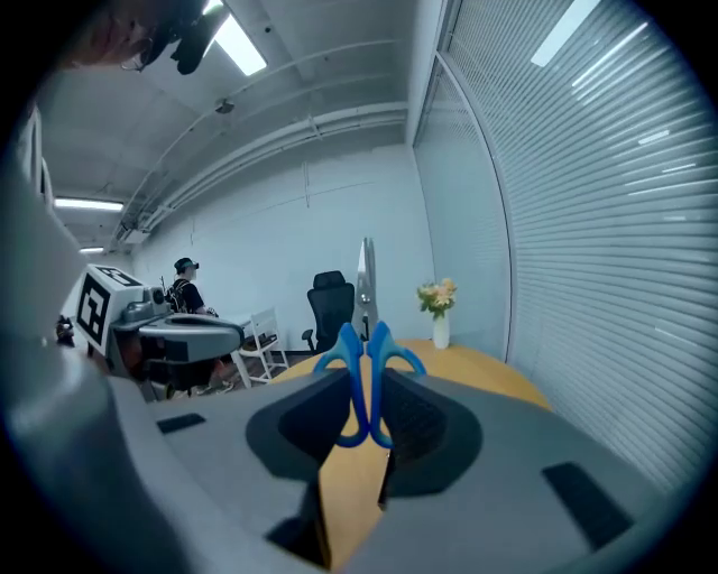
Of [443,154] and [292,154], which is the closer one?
[443,154]

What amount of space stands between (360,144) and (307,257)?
166.2 centimetres

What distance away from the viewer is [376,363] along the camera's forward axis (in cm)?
10.2

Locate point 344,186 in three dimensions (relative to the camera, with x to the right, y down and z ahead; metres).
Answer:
(-0.222, -1.232, 1.937)

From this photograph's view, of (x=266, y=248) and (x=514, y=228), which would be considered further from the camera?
(x=266, y=248)

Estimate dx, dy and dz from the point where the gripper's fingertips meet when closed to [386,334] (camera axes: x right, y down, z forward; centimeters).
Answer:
(2.3, -2.0, 0.3)

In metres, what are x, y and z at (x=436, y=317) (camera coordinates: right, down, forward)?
(0.315, 0.140, 0.677)

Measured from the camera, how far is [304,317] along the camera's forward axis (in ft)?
7.26

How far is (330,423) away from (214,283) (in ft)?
10.99

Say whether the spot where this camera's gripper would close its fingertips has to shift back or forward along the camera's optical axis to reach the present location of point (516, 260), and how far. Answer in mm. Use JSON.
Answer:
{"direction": "forward", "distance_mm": 438}

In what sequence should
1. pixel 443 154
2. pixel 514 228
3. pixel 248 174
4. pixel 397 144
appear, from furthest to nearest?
pixel 248 174 > pixel 397 144 > pixel 443 154 > pixel 514 228

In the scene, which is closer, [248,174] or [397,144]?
[397,144]

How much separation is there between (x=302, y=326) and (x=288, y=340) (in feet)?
1.10

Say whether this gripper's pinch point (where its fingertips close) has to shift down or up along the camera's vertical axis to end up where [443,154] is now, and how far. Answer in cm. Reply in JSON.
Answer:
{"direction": "up", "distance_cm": 97.5}

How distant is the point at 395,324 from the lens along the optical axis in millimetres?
2041

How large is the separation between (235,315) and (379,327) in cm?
259.7

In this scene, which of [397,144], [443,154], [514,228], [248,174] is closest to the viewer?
[514,228]

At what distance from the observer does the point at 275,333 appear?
1972 millimetres

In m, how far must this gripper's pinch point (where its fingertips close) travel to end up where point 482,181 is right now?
0.97

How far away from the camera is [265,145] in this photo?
148.1 centimetres

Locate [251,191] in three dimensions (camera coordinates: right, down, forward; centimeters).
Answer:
(-165.8, -140.5, 207.4)

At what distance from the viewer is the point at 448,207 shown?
3.679ft

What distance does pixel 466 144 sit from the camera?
0.67 meters

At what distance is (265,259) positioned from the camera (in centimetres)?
217.2

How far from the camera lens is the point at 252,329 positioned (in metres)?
1.51

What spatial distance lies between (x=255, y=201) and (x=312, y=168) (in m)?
0.97

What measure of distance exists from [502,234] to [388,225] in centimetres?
143.6
